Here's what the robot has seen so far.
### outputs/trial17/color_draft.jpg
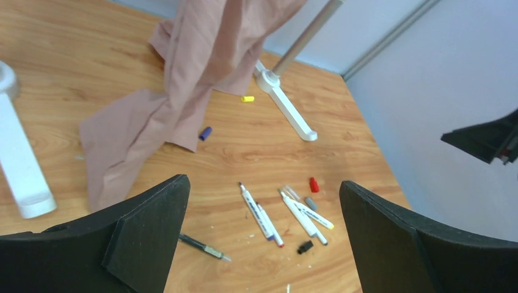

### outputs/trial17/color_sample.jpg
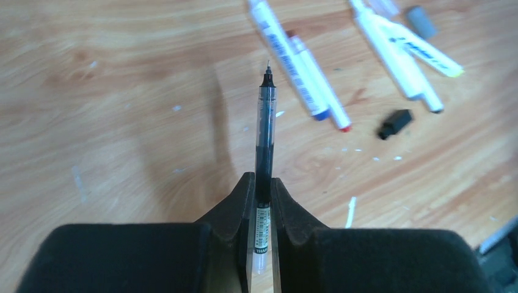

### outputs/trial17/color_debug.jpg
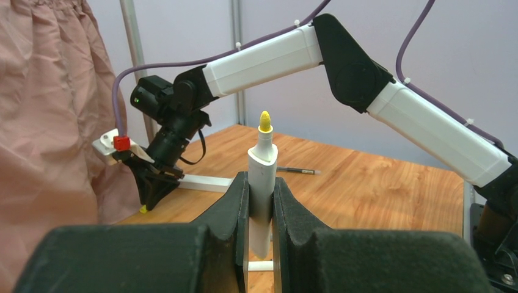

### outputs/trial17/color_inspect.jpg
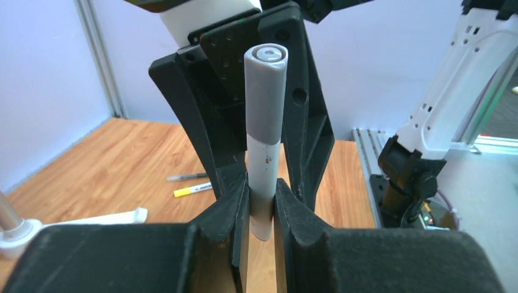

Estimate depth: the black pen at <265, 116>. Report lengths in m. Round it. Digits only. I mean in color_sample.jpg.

0.13

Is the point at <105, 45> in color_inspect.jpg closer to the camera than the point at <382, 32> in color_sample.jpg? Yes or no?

no

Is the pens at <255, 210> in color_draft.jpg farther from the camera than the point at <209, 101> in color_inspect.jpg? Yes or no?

yes

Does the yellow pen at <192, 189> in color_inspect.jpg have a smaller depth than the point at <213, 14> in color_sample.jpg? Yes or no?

no

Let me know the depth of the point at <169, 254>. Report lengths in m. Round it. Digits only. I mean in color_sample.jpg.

0.03

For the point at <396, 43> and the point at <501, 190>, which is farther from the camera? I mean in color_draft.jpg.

point at <396, 43>

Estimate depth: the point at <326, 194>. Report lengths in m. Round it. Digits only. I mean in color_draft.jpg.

0.59

